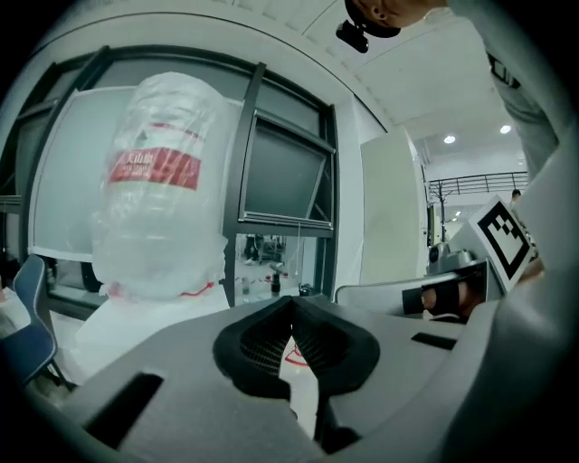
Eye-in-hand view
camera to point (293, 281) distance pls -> 154.2 cm
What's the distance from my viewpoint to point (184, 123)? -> 16.0 cm
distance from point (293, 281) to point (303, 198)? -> 94.9 cm
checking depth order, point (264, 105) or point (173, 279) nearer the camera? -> point (173, 279)
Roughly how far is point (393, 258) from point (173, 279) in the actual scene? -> 111.7 cm
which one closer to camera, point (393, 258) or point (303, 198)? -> point (393, 258)
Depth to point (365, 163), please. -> 101.4 cm
